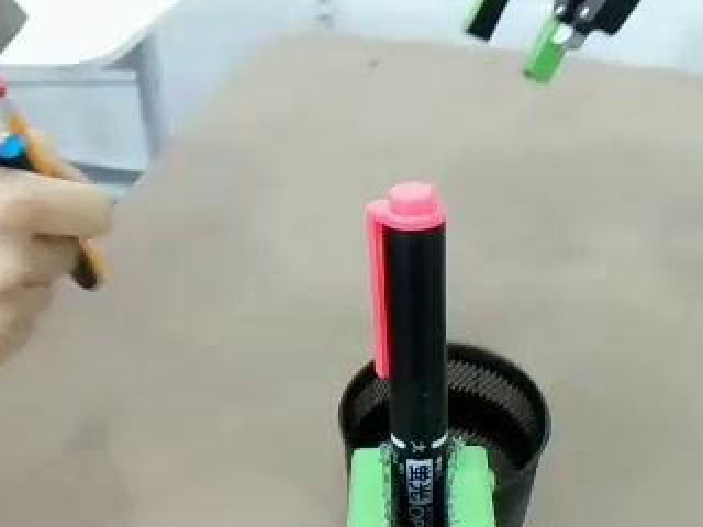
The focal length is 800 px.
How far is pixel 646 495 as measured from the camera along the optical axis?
1.229 feet

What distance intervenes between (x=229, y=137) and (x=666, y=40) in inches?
48.20

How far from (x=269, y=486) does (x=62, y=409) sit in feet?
0.44

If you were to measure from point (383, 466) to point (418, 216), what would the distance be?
0.05 meters

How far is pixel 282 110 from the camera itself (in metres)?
0.70

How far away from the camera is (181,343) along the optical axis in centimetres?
47.0

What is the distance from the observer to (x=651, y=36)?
5.094ft

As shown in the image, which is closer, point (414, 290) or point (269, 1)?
point (414, 290)

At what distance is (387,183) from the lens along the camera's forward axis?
0.60 metres

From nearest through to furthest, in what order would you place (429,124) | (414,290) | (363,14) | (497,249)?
(414,290) → (497,249) → (429,124) → (363,14)

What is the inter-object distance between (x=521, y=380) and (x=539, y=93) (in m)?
0.48

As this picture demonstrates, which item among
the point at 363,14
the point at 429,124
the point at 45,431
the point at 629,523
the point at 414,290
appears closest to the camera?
the point at 414,290

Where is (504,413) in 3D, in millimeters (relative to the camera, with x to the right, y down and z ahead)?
(65, 64, 332)

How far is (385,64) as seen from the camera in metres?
0.78

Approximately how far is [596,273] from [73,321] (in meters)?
0.34

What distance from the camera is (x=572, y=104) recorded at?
71.4 cm

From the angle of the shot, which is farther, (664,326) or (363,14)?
(363,14)

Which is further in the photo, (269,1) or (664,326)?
(269,1)

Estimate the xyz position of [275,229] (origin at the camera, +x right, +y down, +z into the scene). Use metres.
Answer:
(-0.053, -0.024, 0.558)

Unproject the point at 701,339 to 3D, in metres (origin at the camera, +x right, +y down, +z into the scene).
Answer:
(0.219, 0.047, 0.464)

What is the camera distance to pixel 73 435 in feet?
1.36

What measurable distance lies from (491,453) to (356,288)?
18.5 cm

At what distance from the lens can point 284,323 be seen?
0.48 meters
